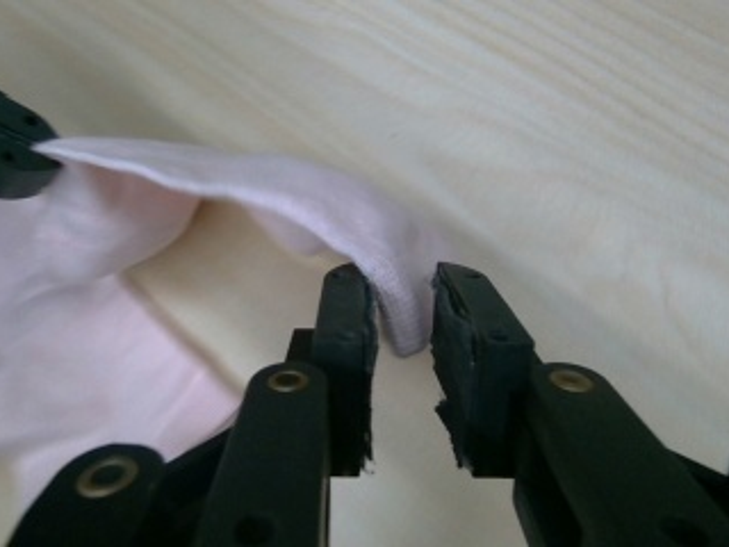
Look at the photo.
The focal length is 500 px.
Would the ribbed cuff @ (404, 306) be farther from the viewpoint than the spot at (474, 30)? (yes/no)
No.

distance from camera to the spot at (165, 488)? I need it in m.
About 0.055 m.

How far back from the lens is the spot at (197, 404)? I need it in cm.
About 18.2 cm.

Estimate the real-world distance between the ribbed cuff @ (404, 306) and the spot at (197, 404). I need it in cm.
About 11.5 cm.

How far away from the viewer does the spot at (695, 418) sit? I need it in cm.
About 15.8 cm.

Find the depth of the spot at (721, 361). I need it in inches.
About 6.3 in.

